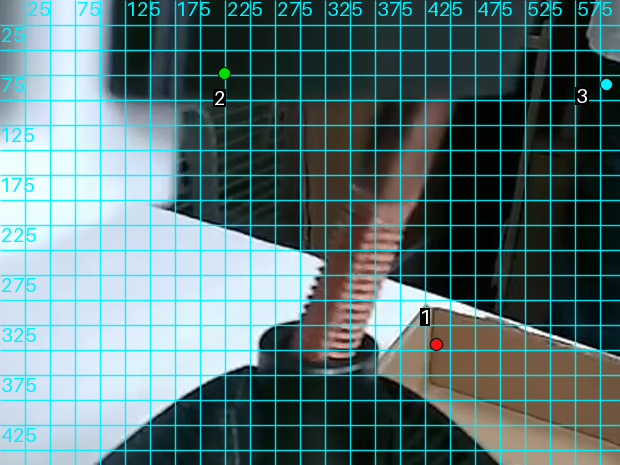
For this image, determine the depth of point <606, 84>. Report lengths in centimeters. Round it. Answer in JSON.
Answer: {"result_cm": 79}
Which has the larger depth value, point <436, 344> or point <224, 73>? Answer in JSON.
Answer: {"result": "point <436, 344>"}
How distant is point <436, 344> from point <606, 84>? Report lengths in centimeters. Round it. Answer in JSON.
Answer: {"result_cm": 50}
